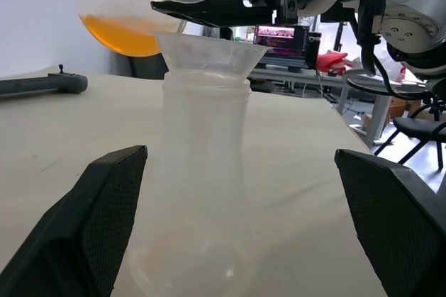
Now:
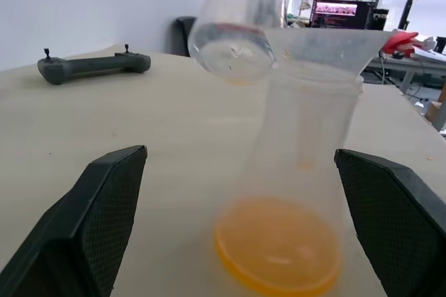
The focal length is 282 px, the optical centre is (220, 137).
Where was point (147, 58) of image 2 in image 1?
[83, 78]
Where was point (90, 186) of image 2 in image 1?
on the gripper
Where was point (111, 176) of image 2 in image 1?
on the gripper
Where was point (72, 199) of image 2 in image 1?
on the gripper
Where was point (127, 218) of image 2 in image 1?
on the gripper
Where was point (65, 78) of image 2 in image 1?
out of view
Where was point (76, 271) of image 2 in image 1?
on the gripper
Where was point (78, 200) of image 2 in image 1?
on the gripper
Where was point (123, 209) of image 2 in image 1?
on the gripper
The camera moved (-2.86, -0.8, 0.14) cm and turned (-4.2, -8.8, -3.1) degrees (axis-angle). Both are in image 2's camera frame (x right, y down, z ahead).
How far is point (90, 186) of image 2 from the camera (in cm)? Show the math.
In image 1: it moves with the camera, so can't triangulate
Depth by eye ≈ 6.5 cm
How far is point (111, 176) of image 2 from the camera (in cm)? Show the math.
In image 1: it moves with the camera, so can't triangulate
Depth by eye ≈ 7.0 cm
